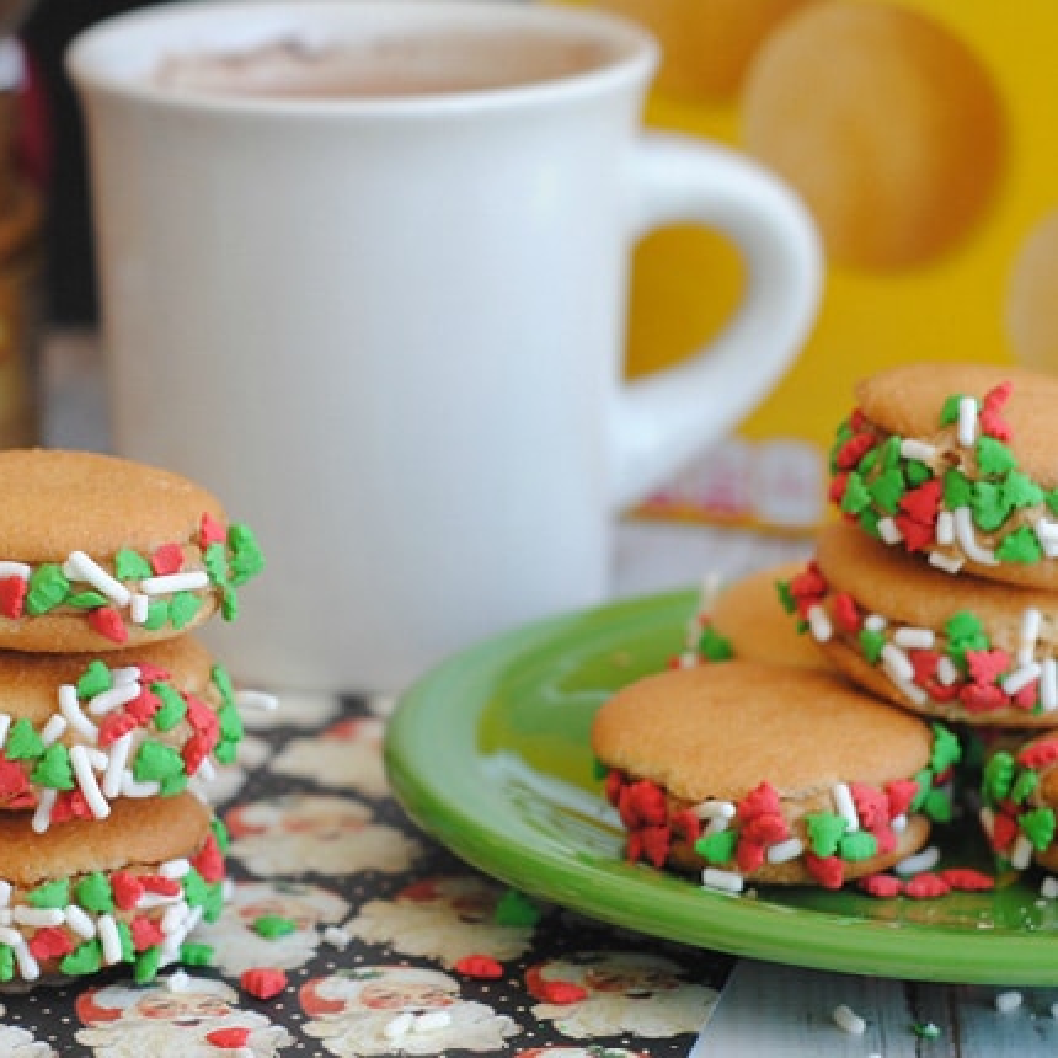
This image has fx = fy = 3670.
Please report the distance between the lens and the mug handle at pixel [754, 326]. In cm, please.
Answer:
Estimated at 56.3 centimeters.
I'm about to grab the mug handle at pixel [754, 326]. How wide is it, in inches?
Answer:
Looks like 1.2 inches.
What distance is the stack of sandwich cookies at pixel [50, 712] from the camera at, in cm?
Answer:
Maybe 42.9 centimeters.
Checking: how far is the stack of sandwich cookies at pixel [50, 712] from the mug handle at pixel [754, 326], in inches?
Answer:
Close to 6.9 inches.
